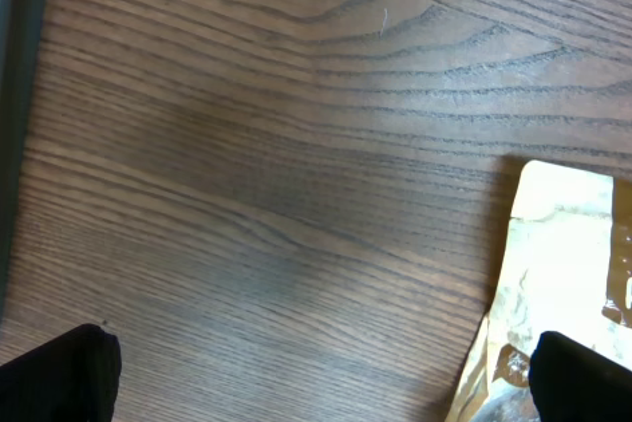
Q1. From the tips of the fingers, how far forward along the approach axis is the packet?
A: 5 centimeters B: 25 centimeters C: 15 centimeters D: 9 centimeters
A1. D

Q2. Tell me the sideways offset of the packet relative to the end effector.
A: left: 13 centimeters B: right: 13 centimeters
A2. B

